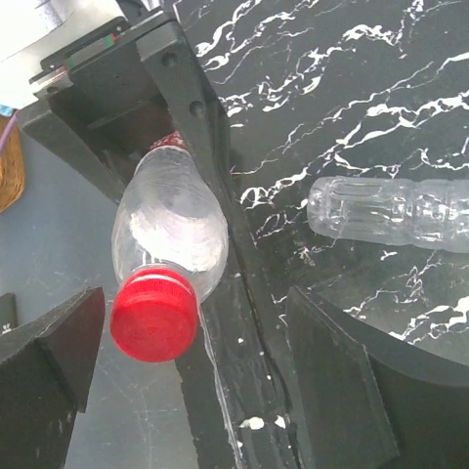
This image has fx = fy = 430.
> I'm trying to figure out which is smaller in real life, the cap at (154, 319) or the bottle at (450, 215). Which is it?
the cap
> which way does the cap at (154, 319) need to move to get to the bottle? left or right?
right
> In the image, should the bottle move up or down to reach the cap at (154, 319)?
down
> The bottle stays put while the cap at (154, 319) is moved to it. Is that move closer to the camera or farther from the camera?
farther
